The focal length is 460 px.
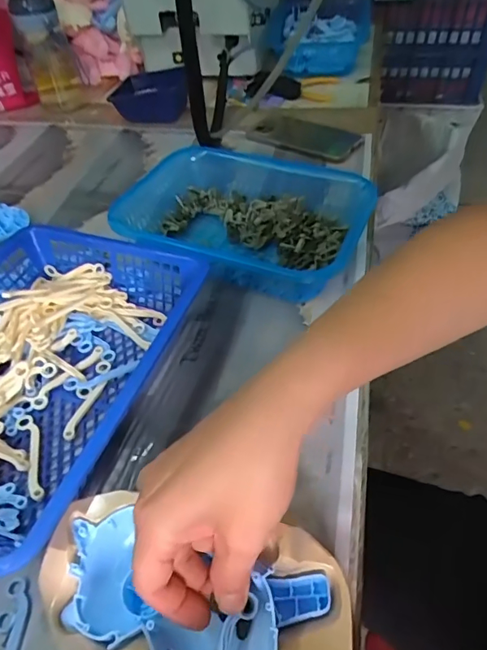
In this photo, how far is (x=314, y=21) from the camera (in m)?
0.883

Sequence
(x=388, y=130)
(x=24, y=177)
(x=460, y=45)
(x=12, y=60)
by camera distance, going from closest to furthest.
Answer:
(x=24, y=177), (x=12, y=60), (x=388, y=130), (x=460, y=45)

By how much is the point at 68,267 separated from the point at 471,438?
3.330 feet

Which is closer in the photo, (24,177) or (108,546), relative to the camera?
(108,546)

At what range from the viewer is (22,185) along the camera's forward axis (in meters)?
0.655

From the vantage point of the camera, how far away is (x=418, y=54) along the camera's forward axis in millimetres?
1201

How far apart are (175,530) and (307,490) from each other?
0.487 ft

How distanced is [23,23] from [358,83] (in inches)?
20.78

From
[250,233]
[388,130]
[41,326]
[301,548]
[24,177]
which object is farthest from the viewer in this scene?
[388,130]

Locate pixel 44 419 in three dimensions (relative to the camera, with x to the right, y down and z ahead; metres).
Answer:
(-0.171, 0.081, 0.396)

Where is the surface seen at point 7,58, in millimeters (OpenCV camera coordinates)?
(-395, -445, 802)

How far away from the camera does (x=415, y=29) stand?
45.74 inches

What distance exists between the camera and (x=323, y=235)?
50.2cm

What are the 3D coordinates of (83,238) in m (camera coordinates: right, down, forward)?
(-0.158, -0.085, 0.464)

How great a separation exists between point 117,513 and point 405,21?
130.6 centimetres

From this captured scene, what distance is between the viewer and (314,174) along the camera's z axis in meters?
0.521

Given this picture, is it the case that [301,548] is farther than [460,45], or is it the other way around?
[460,45]

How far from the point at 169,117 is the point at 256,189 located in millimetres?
282

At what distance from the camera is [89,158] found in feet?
2.352

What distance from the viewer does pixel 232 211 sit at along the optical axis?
54.1cm

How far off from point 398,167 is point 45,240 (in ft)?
3.265

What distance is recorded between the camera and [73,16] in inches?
33.47
